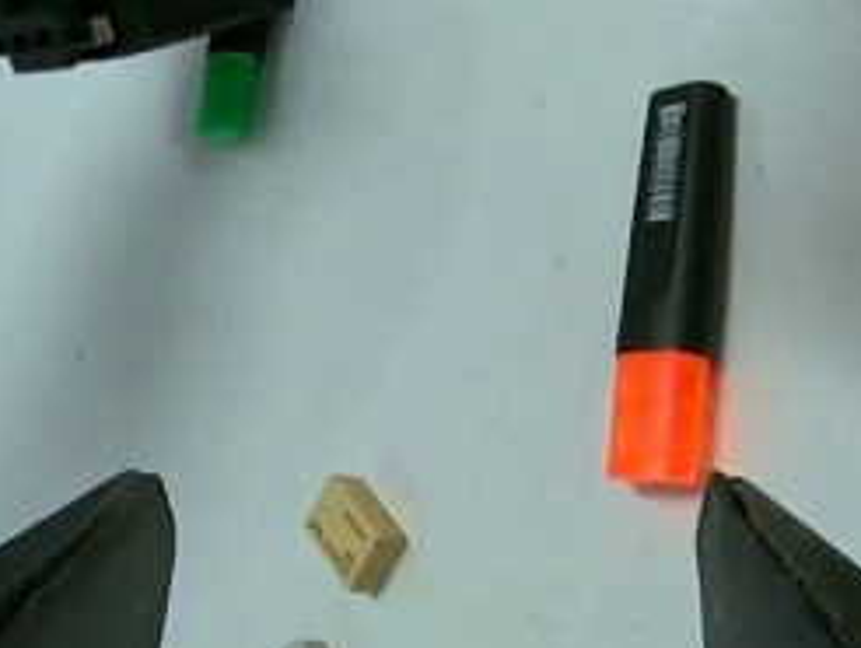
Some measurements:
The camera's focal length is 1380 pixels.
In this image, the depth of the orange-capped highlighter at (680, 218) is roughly 14in.
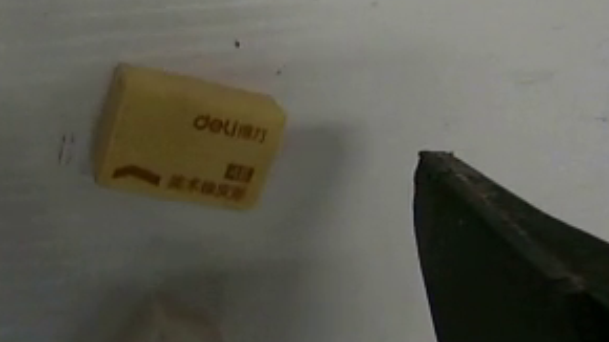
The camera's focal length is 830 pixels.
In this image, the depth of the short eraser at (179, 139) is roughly 6in.
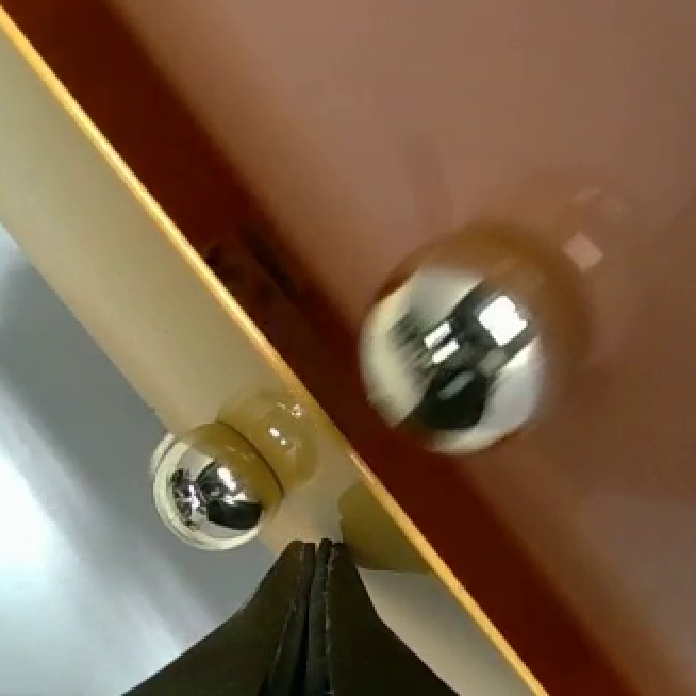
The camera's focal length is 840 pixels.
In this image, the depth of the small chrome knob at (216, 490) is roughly 5in.
